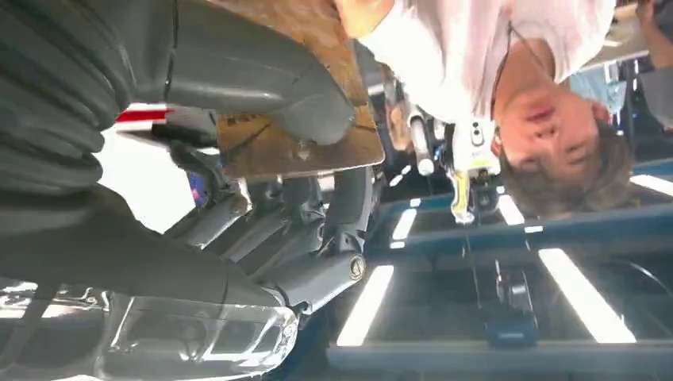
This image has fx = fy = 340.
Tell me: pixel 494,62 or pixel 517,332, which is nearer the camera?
From the camera's viewpoint, the closer of pixel 494,62 and pixel 517,332 is pixel 494,62.
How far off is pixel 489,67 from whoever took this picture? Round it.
From the lens, pixel 489,67 is about 72 cm away.
